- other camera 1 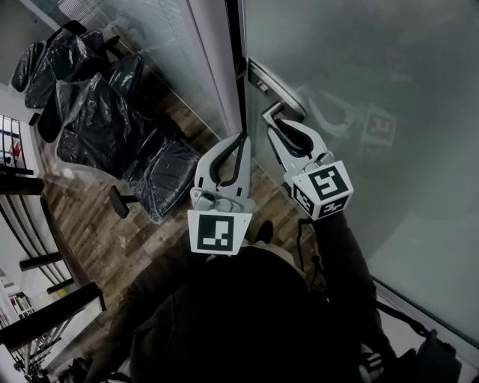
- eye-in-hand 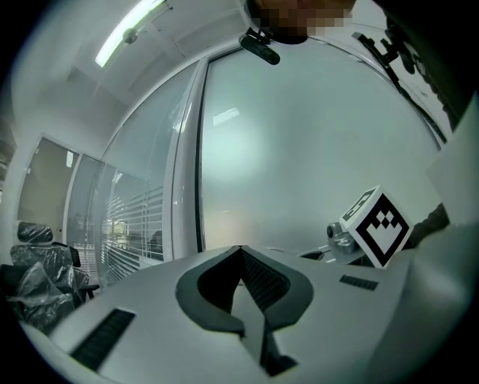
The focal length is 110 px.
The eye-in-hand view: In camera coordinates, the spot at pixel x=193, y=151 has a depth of 28 centimeters.
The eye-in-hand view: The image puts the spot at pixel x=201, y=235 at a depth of 24 centimeters.
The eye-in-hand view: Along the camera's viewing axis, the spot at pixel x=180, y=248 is 19 centimeters out.
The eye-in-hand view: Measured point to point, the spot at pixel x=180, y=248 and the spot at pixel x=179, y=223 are 5 centimeters apart.
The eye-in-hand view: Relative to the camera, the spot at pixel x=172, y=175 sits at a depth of 24 centimeters.
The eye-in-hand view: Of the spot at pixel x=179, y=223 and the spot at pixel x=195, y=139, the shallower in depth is the spot at pixel x=179, y=223.
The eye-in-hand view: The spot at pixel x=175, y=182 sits 24 centimeters from the camera.
